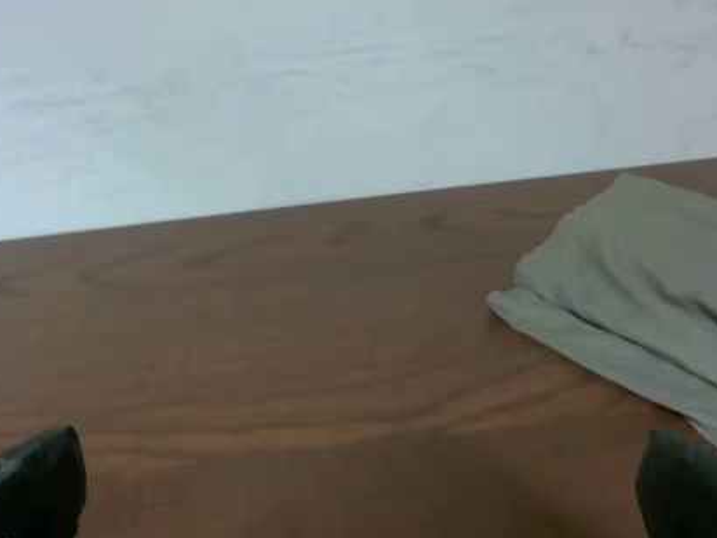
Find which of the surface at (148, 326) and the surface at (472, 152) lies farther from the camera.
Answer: The surface at (472, 152) is further away.
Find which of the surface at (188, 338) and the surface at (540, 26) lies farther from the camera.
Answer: The surface at (540, 26) is further away.
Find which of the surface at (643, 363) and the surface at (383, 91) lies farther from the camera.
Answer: The surface at (383, 91) is further away.
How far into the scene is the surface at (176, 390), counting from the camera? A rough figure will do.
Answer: Approximately 37cm.
